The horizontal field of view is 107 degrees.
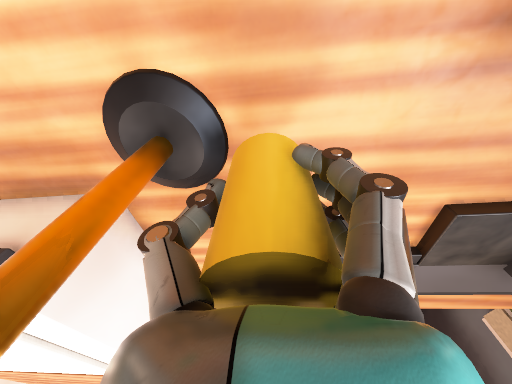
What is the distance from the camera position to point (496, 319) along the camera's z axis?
974 mm

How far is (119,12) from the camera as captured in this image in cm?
13.5

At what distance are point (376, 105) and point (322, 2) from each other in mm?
89

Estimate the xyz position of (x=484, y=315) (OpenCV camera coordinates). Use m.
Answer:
(1.248, 0.675, 1.031)

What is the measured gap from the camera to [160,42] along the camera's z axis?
0.474ft

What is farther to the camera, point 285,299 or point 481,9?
point 481,9

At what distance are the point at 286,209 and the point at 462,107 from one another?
0.685ft

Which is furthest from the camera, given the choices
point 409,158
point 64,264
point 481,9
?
point 409,158

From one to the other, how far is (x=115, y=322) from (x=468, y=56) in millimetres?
428

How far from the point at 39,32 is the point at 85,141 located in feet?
0.292

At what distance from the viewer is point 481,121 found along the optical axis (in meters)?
0.170

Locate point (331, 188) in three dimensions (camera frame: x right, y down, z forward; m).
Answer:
(0.041, -0.002, 0.103)

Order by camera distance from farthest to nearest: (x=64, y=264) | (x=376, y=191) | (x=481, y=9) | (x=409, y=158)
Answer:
(x=409, y=158) → (x=481, y=9) → (x=64, y=264) → (x=376, y=191)

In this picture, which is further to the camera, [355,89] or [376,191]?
[355,89]

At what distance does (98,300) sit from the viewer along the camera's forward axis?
8.20 inches

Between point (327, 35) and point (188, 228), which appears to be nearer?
point (188, 228)

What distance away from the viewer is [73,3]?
133 millimetres

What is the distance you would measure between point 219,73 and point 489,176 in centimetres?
29.9

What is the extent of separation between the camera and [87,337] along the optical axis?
19.5 cm

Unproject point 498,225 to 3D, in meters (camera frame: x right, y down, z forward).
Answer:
(0.285, 0.039, 0.222)

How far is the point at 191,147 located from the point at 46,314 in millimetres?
190

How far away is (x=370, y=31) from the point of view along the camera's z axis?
0.136 metres

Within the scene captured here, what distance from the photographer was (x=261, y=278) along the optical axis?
6.5 centimetres
